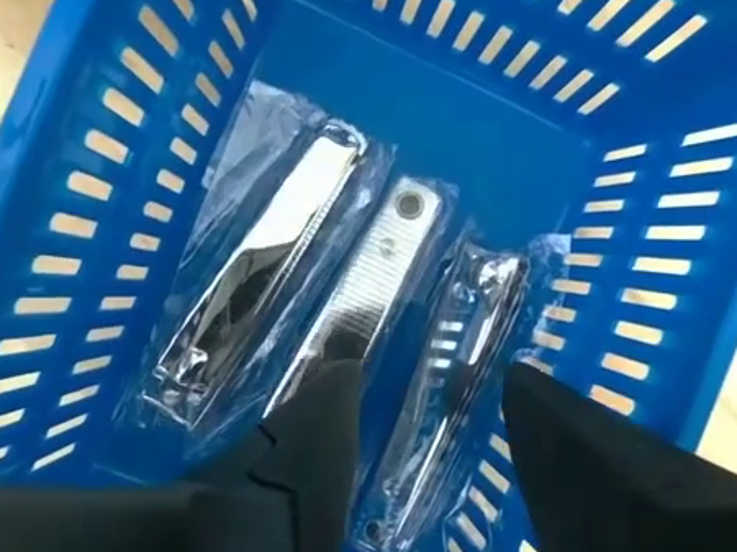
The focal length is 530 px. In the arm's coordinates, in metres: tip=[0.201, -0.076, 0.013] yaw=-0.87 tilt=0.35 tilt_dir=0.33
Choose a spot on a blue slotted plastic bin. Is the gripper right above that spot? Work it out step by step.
Blue slotted plastic bin: pixel (693, 205)
Where the gripper would land: (426, 363)
Error right in the image ≈ 0.047 m
Error up in the image ≈ 0.035 m
Image right, in the arm's axes = (cos(yaw), sin(yaw)) = (cos(-0.87), sin(-0.87)) = (0.645, -0.764)
Image up, in the arm's axes = (-sin(yaw), cos(yaw)) = (0.764, 0.645)
Move = error right × image right + error up × image up = 0.047 × (0.645, -0.764) + 0.035 × (0.764, 0.645) = (0.057, -0.013) m
New position = tip + move = (0.201, -0.076) + (0.057, -0.013) = (0.258, -0.089) m
Length of the move = √(0.057² + (-0.013)²) = 0.058 m
Lined up (within 0.02 m)? 0.058 ≥ 0.02, so no
